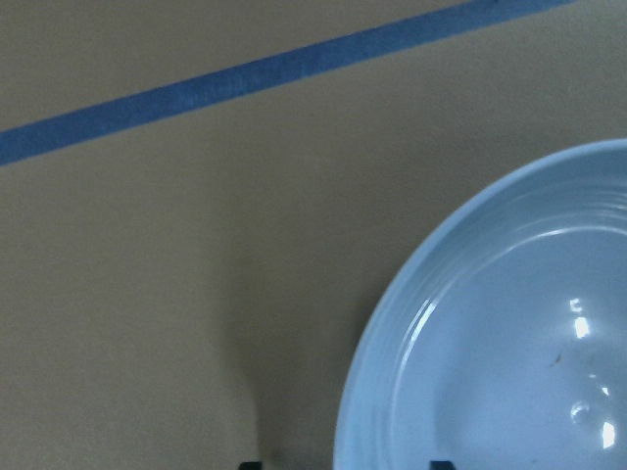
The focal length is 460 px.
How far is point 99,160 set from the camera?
0.142 metres

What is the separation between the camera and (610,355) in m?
0.161

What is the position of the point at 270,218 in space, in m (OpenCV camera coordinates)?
(-0.014, -0.006, 0.151)

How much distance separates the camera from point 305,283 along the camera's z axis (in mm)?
154

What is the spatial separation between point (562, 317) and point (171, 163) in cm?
14.2

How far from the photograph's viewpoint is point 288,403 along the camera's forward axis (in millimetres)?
156

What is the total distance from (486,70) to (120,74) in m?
0.121

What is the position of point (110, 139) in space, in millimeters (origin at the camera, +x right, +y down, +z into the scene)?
(-63, -31, 142)

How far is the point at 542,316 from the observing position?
0.517 ft

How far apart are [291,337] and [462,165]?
84 mm

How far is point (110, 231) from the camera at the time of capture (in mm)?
144

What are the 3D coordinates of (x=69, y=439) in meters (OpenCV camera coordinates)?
(-0.079, 0.065, 0.146)

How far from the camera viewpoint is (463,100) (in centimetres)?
15.8

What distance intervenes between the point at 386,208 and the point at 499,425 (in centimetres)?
8.5

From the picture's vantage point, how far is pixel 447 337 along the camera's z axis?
0.503 ft

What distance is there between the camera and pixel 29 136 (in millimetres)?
138

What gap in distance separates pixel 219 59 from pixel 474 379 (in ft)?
0.445

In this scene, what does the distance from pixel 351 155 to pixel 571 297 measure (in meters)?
0.091
